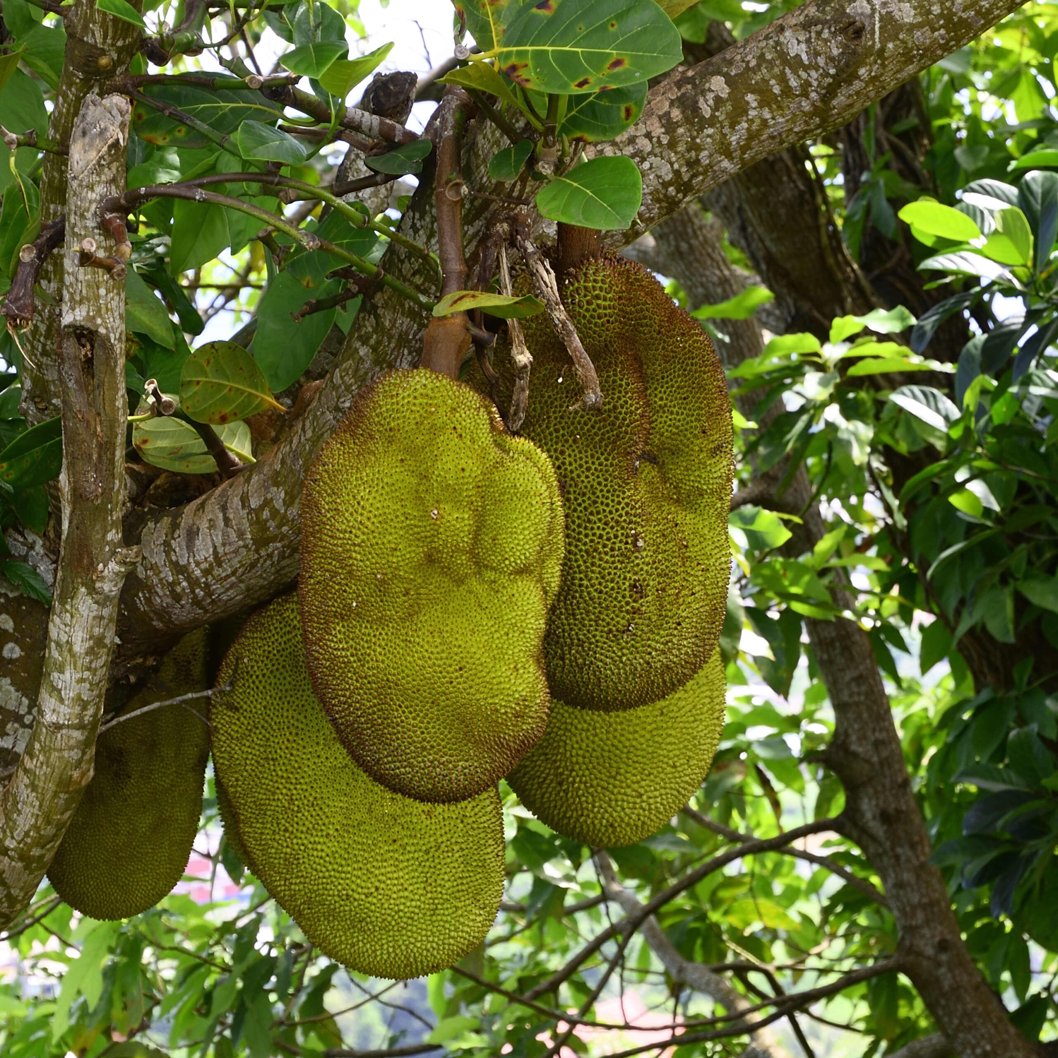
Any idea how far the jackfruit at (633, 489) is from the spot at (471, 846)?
0.38 m
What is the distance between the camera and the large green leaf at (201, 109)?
1.62 m
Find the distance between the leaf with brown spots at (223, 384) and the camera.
1.69 m
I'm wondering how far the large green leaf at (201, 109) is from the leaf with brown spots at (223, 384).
0.26 m
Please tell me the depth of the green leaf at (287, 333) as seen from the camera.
1.80 m
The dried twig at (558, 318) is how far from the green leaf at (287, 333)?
0.39 m
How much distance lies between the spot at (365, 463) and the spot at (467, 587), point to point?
0.14 m
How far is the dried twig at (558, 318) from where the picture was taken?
1.53 m
